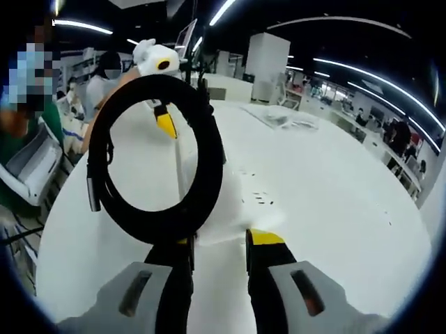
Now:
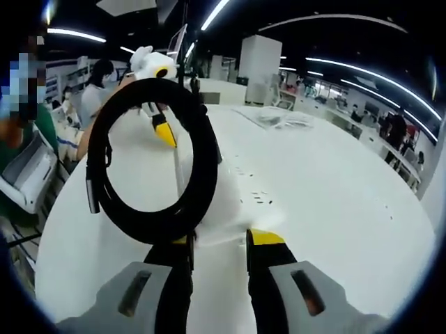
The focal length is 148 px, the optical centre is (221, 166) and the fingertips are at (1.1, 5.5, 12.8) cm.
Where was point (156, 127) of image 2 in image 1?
[157, 118]
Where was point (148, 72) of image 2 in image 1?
[150, 64]
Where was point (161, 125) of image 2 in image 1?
[162, 116]
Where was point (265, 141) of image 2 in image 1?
[270, 140]
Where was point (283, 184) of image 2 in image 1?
[288, 184]
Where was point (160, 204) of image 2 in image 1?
[162, 202]
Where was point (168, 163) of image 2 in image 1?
[169, 158]
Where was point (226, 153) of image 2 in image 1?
[230, 152]
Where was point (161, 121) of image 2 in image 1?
[162, 112]
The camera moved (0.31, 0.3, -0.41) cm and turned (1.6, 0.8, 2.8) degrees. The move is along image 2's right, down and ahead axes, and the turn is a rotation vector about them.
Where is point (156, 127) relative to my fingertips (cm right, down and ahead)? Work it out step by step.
In image 1: (157, 118)
Lens distortion: small
Corrected for the turn = (157, 118) rotated by (-1.6, -0.8, -2.8) degrees = (153, 125)
Shift in x = 153 − 156 = -3 px, too small to triangulate
Depth ≈ 23.8 cm
Right of the camera ≈ -11.6 cm
Down from the camera ≈ -7.0 cm
From the fingertips = (right, down, depth) − fingertips = (-11.6, -7.0, 23.8) − (1.1, 5.5, 12.8) = (-12.7, -12.5, 11.0) cm
Is that point where the fingertips would close? no
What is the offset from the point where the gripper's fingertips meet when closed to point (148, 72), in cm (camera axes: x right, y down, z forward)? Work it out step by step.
In image 1: (150, 64)
Lens distortion: too large to triangulate
Depth ≈ 19.2 cm
Right of the camera ≈ -12.6 cm
Down from the camera ≈ -16.2 cm
From the fingertips = (right, down, depth) − fingertips = (-12.6, -16.2, 19.2) − (1.1, 5.5, 12.8) = (-13.7, -21.7, 6.4) cm
Is that point where the fingertips would close? no
